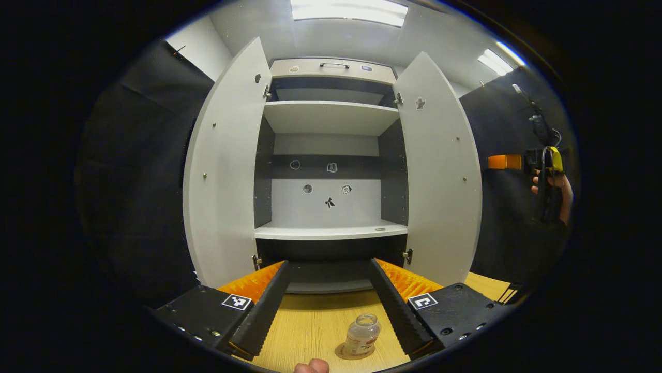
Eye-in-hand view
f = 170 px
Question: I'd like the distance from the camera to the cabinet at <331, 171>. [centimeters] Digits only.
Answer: 68.7

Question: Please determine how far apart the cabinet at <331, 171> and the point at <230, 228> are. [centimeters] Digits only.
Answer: 49.3

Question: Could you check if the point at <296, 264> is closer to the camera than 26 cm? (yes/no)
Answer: No.

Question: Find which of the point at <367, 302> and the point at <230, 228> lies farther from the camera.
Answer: point at <367, 302>

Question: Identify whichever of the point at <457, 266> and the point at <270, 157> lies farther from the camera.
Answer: point at <270, 157>

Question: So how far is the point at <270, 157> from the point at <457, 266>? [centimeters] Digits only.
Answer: 70.8

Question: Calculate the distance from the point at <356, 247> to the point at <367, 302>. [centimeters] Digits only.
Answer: 27.8

